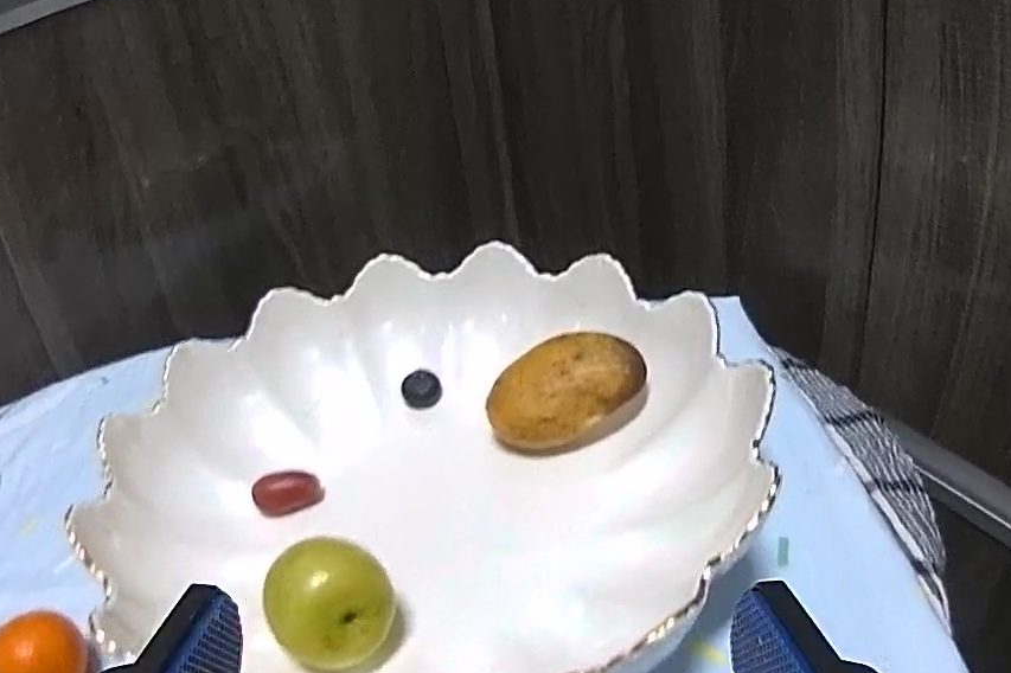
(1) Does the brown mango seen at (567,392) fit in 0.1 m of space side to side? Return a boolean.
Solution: True
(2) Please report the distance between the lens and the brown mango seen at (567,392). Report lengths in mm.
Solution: 327 mm.
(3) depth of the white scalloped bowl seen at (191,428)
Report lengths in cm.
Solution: 33.9 cm.
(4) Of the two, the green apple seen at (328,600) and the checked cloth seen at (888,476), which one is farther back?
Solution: The checked cloth.
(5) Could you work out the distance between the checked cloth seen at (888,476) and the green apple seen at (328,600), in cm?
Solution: 25.3 cm.
